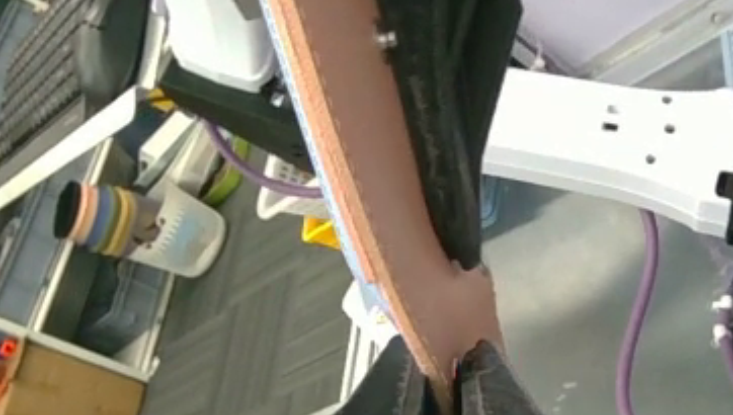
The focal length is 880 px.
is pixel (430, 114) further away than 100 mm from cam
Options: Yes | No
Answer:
Yes
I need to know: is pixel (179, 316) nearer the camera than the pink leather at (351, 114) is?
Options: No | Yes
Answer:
No
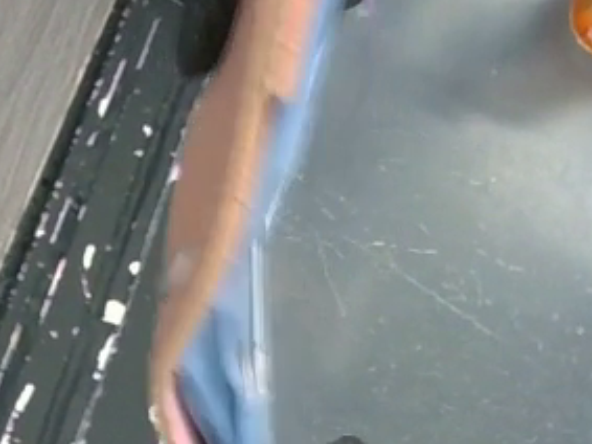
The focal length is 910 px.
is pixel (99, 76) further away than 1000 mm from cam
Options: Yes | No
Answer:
No
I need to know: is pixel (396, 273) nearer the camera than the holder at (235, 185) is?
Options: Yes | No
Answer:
No
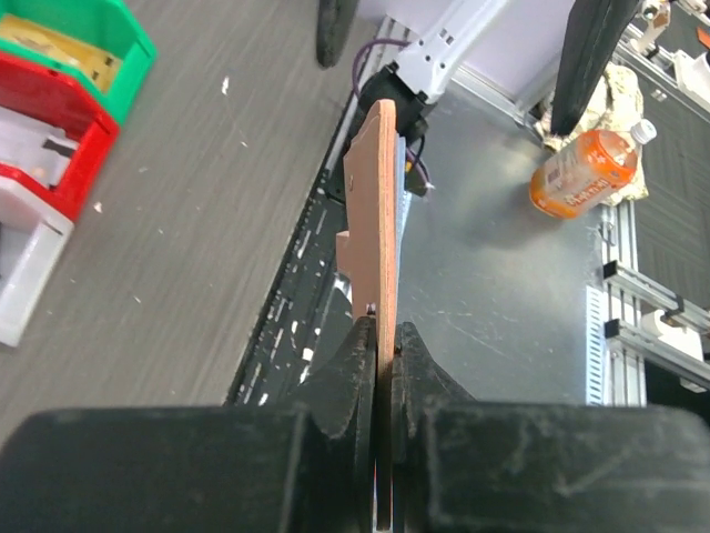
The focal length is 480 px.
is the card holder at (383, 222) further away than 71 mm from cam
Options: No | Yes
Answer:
Yes
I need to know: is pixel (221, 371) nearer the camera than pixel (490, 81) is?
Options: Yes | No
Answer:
Yes
